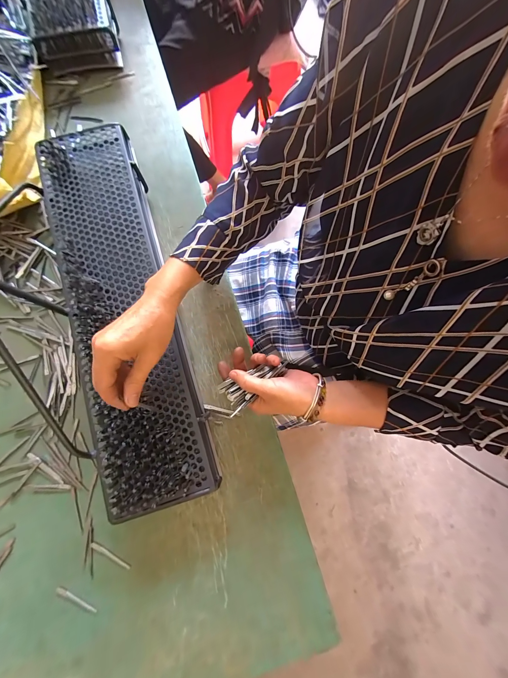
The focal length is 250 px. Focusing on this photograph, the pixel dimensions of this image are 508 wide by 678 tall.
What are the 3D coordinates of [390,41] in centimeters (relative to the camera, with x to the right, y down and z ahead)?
(9.0, -19.7, 16.7)

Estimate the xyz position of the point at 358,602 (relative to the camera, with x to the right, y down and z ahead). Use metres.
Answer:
(0.372, 0.939, 0.901)

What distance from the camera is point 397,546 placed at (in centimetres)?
95.8

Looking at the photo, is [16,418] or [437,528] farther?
[437,528]

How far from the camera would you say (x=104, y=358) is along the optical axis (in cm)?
24.8

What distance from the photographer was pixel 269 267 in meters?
0.500

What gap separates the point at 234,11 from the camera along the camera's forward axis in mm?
606

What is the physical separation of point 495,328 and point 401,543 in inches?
45.95

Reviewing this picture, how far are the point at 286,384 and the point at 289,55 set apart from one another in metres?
1.019

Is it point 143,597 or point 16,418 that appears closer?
point 143,597

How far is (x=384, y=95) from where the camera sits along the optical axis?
190 millimetres

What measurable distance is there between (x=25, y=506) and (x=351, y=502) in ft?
3.257

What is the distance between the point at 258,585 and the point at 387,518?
33.70 inches

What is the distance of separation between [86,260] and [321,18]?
2.283 meters

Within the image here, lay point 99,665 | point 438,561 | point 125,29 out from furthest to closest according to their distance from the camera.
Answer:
point 438,561 → point 125,29 → point 99,665

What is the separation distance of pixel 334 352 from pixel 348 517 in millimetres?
914

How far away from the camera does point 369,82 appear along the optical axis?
0.187m

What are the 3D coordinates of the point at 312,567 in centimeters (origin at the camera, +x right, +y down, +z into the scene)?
(8.5, 33.1, 36.7)

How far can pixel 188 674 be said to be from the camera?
0.349 metres

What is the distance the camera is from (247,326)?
52.1 centimetres

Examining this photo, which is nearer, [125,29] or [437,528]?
[125,29]

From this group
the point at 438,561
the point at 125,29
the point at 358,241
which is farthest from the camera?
the point at 438,561

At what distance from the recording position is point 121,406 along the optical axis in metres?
0.277
